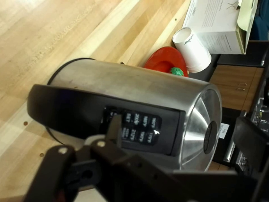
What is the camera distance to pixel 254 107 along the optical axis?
10.264 feet

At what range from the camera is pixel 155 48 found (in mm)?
509

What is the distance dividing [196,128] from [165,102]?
3.9cm

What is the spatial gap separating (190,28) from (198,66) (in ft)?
0.373

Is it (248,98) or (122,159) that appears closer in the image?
(122,159)

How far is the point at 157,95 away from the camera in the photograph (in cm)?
20.9

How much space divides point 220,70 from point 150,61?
3830mm

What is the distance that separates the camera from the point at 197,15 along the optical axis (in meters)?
0.589

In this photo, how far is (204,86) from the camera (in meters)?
0.212

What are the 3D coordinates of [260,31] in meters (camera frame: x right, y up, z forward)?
(2.664, 1.461, 4.236)

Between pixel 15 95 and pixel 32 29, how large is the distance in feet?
0.301

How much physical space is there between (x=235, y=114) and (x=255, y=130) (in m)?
3.391

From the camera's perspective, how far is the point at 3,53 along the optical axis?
0.264 meters

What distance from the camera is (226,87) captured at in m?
3.599

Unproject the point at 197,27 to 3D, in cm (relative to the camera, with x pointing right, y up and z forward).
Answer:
(17.6, 20.8, 57.2)

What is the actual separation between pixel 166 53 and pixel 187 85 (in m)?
0.320

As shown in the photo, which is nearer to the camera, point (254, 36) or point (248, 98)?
point (248, 98)

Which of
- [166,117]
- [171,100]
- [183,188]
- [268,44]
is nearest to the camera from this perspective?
[183,188]

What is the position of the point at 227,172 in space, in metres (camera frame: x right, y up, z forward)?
(0.045, -0.035, 0.098)

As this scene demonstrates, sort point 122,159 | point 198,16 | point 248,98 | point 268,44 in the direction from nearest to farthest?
point 122,159
point 198,16
point 248,98
point 268,44

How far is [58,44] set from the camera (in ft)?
1.037

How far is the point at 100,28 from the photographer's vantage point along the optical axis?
0.374 meters

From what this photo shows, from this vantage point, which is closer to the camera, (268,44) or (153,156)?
(153,156)
